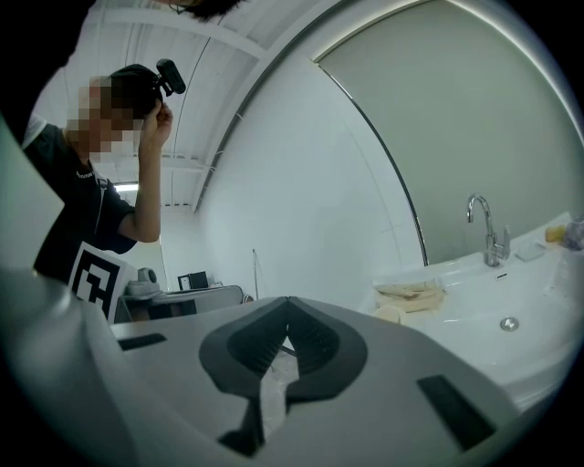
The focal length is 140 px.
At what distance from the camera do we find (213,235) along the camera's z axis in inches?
94.08

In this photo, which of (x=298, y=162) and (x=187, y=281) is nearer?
(x=298, y=162)

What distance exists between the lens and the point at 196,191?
2786mm

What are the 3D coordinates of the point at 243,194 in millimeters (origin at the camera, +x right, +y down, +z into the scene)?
(-510, -381, 1393)

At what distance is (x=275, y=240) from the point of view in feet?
3.496

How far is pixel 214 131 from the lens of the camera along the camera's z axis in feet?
5.316

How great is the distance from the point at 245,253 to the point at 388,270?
1.326m

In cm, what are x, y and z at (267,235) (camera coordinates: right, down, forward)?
(-19.5, 4.3, 113.1)

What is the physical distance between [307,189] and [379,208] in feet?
1.395

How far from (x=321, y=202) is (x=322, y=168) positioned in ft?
0.647

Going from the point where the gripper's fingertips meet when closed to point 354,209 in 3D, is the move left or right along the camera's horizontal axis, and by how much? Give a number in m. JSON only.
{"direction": "right", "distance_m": 0.310}

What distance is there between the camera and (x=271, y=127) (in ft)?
3.306

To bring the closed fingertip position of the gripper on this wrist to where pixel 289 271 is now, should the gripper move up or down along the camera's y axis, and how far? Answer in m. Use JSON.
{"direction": "down", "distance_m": 0.243}

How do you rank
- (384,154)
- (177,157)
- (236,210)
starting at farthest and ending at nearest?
(177,157)
(236,210)
(384,154)

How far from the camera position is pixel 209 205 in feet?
8.054

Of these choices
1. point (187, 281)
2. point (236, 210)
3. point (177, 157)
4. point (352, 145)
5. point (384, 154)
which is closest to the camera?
point (384, 154)

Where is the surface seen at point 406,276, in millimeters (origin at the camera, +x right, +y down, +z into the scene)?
(470, 189, 451)

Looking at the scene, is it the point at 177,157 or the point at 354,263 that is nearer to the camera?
the point at 354,263

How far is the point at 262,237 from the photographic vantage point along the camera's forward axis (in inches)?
47.02

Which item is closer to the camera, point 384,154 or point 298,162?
point 384,154

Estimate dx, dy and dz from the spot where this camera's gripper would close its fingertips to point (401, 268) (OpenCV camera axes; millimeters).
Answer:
(478, 109, 377)

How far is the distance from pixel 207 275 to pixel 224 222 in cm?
204.2

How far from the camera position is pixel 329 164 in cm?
68.8

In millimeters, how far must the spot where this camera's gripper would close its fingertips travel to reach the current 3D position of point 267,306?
20

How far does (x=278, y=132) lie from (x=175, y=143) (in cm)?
188.2

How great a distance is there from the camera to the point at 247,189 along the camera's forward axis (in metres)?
1.319

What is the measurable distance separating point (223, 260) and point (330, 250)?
190.3cm
